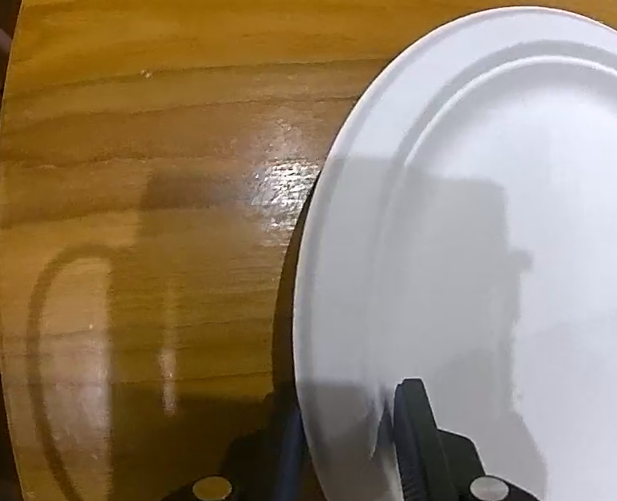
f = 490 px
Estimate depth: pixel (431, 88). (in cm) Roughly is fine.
Looks like 13 centimetres.

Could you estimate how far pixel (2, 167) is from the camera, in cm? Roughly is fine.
13 centimetres.

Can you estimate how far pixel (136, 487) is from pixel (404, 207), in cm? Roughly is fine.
It's about 11 centimetres.

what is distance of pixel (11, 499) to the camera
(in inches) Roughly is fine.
Pixel (11, 499) sits about 26 inches away.

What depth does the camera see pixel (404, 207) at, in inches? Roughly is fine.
I'd say 5 inches.

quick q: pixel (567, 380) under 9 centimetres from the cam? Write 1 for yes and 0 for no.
0

